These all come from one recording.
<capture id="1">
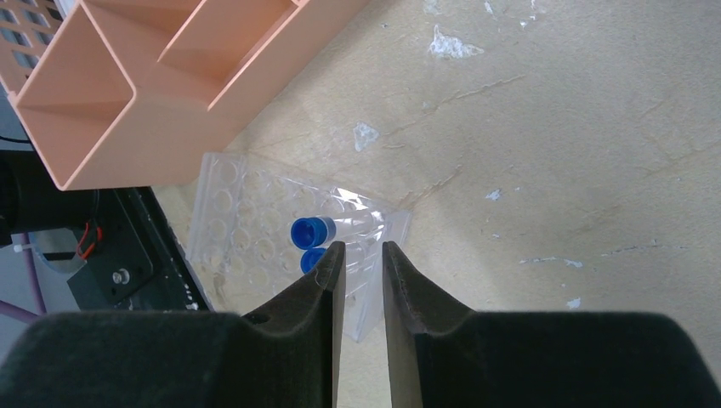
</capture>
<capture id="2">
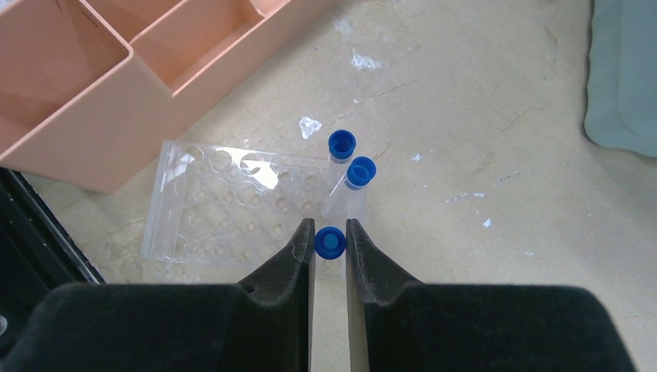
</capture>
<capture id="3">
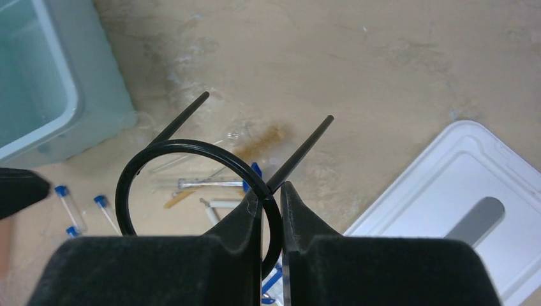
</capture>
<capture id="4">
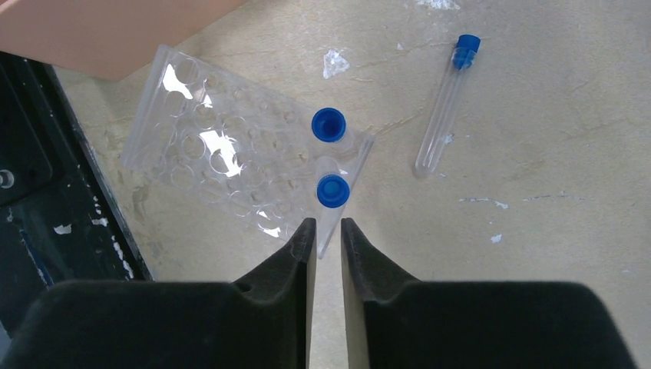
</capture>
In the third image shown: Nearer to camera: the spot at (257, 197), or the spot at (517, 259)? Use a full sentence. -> In the depth comparison of the spot at (257, 197) and the spot at (517, 259), the closer one is the spot at (257, 197).
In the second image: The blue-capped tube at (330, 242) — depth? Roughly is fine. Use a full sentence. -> The blue-capped tube at (330, 242) lies at roughly 5 inches from the camera.
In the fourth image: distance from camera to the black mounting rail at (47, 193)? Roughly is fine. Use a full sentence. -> The scene depth at the black mounting rail at (47, 193) is 9 inches.
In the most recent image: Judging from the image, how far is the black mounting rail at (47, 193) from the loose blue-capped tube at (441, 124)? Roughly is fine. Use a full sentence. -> The real-world distance between the black mounting rail at (47, 193) and the loose blue-capped tube at (441, 124) is approximately 11 inches.
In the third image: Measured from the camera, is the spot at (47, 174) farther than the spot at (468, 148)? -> yes
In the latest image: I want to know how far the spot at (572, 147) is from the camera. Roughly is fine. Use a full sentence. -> The spot at (572, 147) appears at a camera distance of 8 inches.
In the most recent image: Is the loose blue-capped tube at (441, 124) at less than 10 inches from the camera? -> yes
